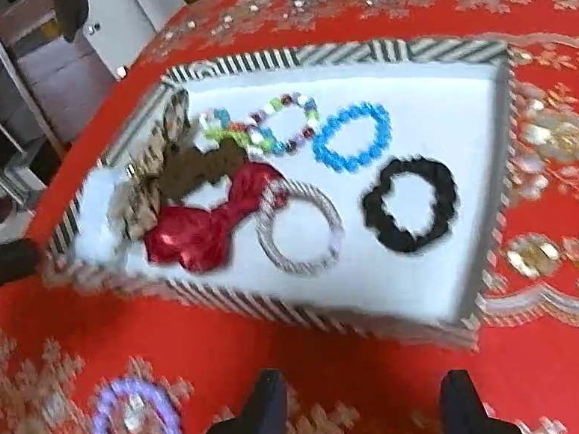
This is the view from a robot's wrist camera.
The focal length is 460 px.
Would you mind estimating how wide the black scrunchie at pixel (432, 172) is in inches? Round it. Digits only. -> 2
